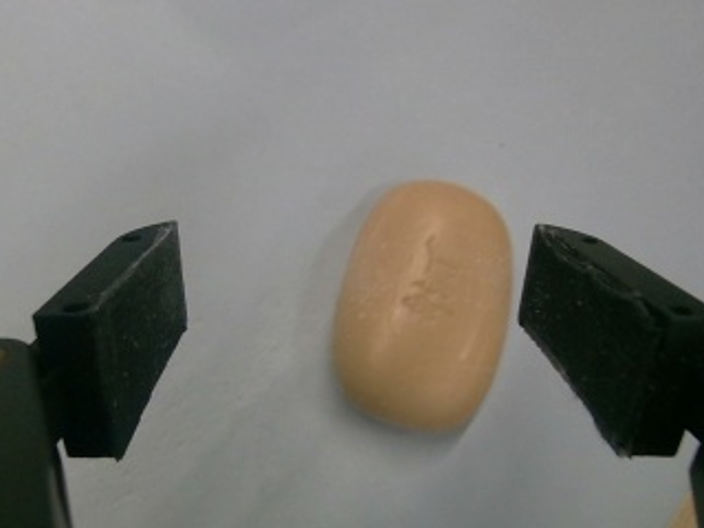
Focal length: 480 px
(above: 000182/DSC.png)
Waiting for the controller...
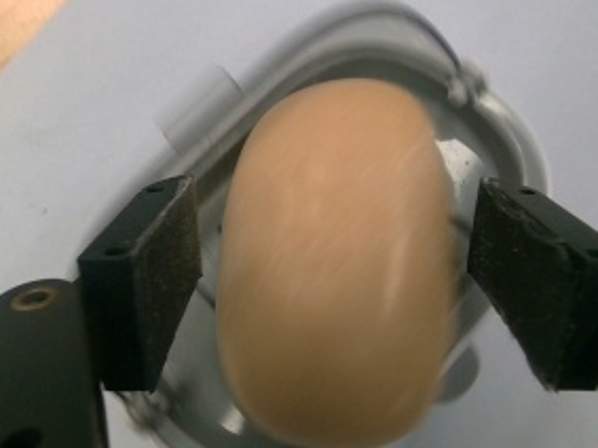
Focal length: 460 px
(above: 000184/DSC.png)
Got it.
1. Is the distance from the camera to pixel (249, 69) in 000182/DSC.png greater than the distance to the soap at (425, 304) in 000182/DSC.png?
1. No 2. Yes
2
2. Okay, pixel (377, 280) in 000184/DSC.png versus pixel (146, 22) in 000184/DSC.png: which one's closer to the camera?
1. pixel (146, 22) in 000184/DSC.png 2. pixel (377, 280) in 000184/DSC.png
2
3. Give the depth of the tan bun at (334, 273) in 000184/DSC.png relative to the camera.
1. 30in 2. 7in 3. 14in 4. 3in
4
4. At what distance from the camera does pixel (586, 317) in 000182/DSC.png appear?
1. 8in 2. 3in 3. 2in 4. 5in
2
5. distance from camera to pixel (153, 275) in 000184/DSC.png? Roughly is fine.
3in.
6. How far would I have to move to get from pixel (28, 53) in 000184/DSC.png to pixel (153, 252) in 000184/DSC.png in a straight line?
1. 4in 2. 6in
2
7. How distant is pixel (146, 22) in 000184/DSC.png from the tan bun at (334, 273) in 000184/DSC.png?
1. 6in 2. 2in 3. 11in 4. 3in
1
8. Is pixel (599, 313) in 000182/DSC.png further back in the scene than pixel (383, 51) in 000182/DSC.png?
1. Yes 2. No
2
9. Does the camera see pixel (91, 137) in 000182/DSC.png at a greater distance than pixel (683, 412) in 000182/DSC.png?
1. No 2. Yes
2
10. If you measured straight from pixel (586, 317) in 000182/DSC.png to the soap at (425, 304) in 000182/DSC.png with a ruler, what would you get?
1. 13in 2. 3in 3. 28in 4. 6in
2
